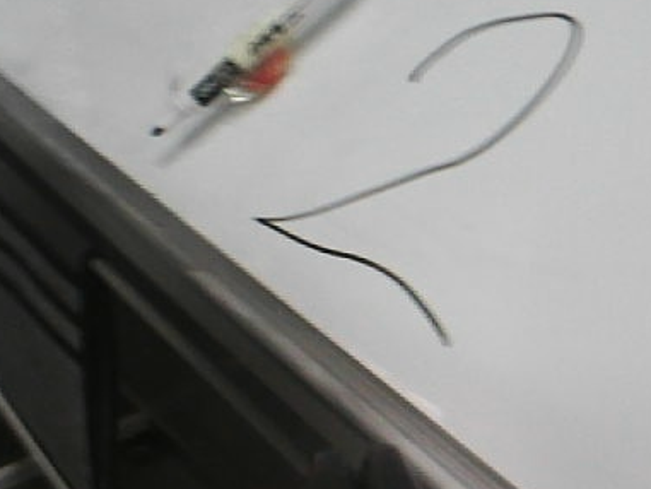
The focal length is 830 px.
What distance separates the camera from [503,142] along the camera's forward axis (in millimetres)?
345

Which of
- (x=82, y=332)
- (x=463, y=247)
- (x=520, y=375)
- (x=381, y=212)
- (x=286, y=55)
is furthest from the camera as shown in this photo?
(x=82, y=332)

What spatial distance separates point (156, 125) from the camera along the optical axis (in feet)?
1.568

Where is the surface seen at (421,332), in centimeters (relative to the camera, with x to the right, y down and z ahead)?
(3.8, 3.5, 32.9)

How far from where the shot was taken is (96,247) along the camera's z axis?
24.27 inches

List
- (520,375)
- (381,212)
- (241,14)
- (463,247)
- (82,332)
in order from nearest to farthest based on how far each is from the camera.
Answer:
(520,375)
(463,247)
(381,212)
(241,14)
(82,332)

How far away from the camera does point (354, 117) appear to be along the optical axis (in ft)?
1.306

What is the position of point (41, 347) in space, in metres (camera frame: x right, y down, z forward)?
(-0.253, 0.093, 0.761)

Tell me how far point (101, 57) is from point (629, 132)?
1.130ft

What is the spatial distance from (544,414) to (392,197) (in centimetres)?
12.1

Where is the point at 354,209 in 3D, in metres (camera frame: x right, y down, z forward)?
(0.013, -0.016, 0.375)

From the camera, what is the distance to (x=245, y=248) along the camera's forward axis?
0.401m

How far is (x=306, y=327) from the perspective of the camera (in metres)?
0.361

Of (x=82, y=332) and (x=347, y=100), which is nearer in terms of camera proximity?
(x=347, y=100)

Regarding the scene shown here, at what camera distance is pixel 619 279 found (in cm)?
29.4

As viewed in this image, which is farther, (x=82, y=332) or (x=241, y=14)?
(x=82, y=332)

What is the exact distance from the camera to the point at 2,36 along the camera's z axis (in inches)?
24.35

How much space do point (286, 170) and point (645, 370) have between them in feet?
0.653

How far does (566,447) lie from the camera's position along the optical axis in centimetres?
27.9

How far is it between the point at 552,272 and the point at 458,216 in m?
0.050

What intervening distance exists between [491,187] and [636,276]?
0.073 m

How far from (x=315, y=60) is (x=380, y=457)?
34.3 centimetres

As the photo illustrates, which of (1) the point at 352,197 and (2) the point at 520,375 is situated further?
(1) the point at 352,197
